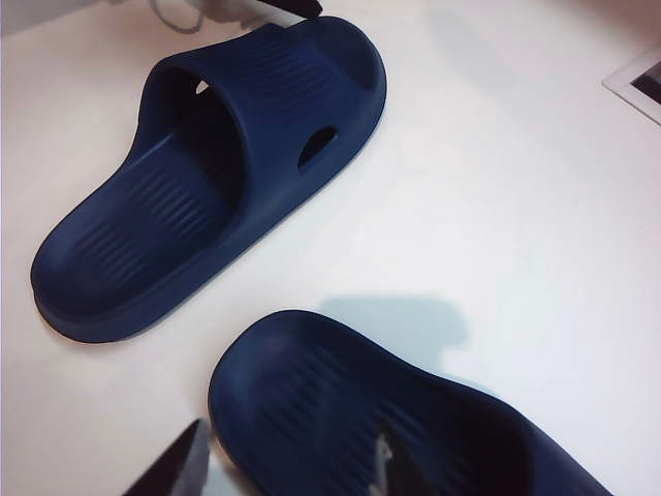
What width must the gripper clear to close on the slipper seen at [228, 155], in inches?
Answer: 4.5 inches.
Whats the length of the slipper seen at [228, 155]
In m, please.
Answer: 0.275 metres.
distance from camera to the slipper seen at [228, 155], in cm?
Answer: 31.4 centimetres.
